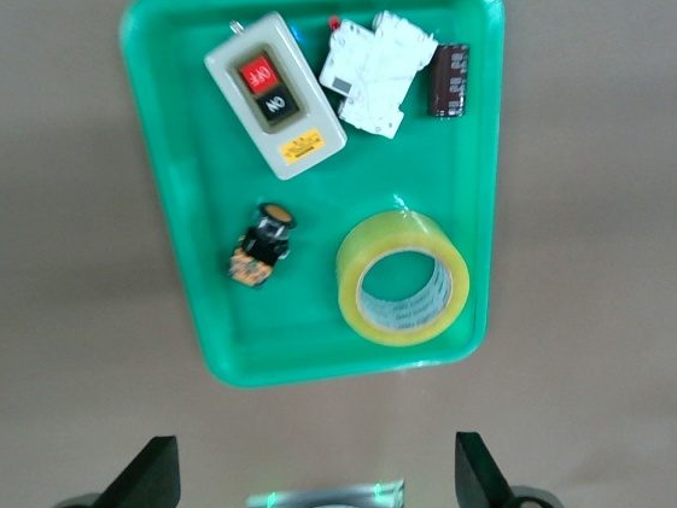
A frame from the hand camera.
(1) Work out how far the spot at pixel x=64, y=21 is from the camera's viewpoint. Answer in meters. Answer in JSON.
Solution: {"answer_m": 0.328}
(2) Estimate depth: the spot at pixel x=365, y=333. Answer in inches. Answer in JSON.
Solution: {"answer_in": 15.7}
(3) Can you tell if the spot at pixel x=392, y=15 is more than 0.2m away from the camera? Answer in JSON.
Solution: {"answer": true}
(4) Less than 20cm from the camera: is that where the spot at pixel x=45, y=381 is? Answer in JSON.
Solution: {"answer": false}
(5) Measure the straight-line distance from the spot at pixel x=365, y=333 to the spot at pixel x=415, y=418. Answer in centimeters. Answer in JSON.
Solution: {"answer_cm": 17.1}
